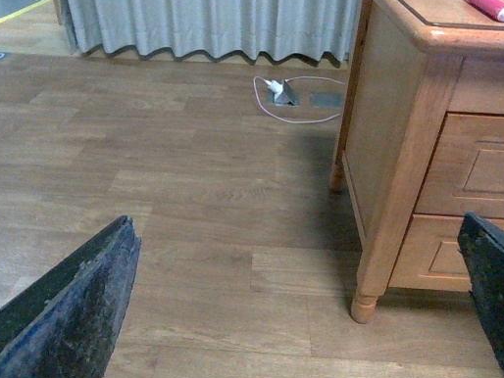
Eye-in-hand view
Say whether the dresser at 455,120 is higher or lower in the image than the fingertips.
Higher.
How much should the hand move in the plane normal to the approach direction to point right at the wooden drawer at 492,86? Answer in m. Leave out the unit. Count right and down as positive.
(+0.243, +0.078)
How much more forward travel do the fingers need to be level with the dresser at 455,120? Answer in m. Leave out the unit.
0.318
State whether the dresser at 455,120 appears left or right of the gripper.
right
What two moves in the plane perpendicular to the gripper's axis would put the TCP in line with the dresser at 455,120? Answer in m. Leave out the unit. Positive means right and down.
(+0.215, +0.120)
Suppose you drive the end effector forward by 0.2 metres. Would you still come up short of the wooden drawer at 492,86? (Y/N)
Y.
